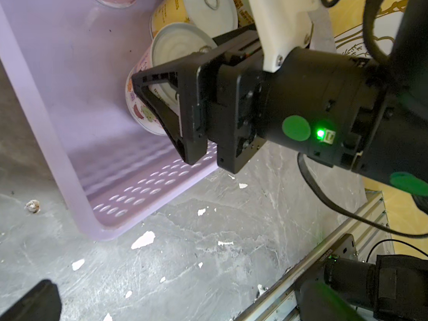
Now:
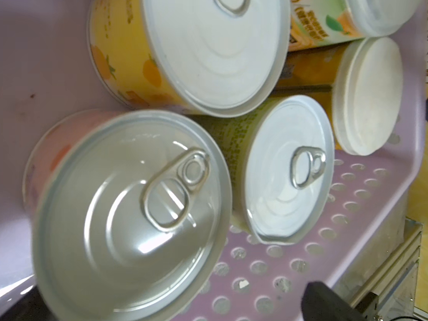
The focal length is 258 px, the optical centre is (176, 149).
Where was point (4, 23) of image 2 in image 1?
[120, 21]
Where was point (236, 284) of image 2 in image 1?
hidden
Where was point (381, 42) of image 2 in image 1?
hidden
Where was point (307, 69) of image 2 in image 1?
hidden
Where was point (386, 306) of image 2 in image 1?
[366, 254]
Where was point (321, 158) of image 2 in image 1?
hidden
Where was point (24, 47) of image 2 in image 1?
[127, 31]
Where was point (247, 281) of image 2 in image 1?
hidden
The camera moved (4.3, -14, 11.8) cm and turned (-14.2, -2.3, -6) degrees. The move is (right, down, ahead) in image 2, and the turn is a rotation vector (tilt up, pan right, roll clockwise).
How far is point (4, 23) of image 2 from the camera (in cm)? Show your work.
Match in image 1: (120, 21)
Lens distortion: small, but non-square pixels can throw off triangulation
Depth ≈ 11.0 cm
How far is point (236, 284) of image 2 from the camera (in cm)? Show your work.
Match in image 1: hidden, so can't triangulate
Depth ≈ 13.4 cm
